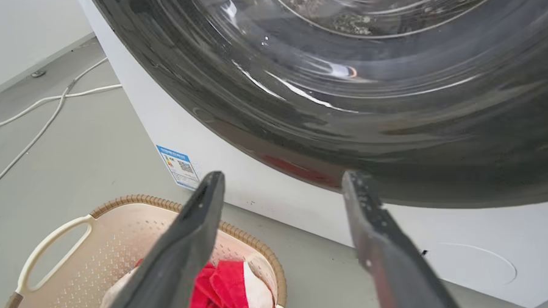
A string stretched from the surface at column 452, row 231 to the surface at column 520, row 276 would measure 11 cm.
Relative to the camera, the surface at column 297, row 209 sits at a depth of 46 cm.
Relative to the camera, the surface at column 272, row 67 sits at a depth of 29 cm.
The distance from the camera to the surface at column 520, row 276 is 34 cm.
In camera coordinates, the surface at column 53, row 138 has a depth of 80 cm.
